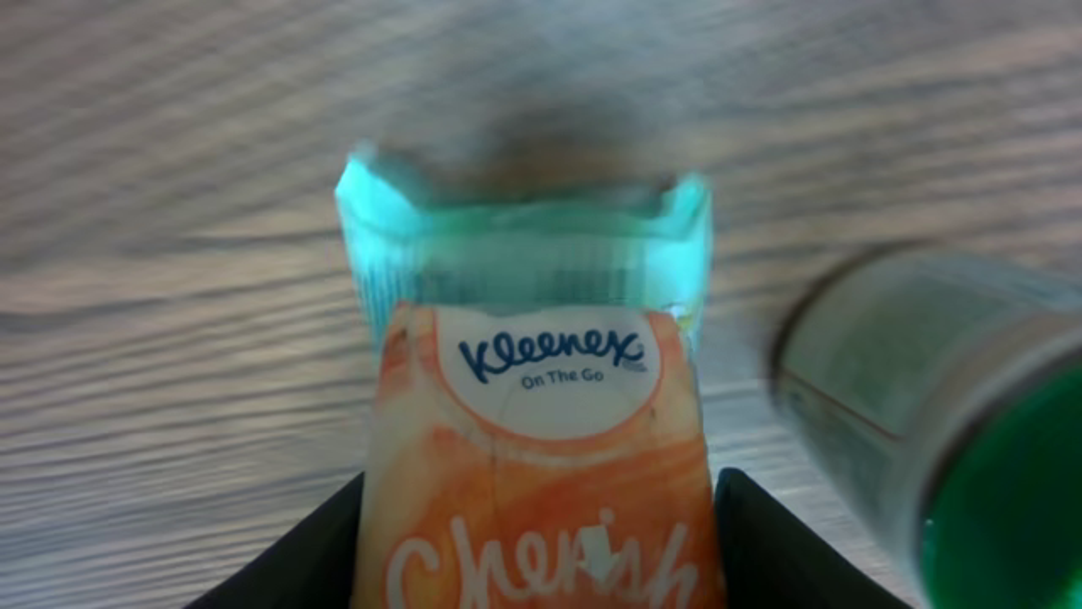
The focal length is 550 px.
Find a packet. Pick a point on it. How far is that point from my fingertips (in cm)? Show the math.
Where the fingertips would meet: at (537, 501), depth ≈ 9.5 cm
Packet: at (535, 508), depth ≈ 6.7 cm
Ahead = object depth - fingertip depth = 6.7 - 9.5 = -2.8 cm
Right of the fingertips ≈ 0.0 cm
Down from the fingertips ≈ -0.9 cm
Distance = √(ahead² + right² + down²) = √((-2.8)² + 0.0² + (-0.9)²) = 2.9 cm
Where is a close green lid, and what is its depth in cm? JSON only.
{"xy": [1001, 552], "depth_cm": 8.4}
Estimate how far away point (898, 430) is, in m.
0.11
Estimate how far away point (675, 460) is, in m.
0.07
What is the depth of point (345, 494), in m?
0.08
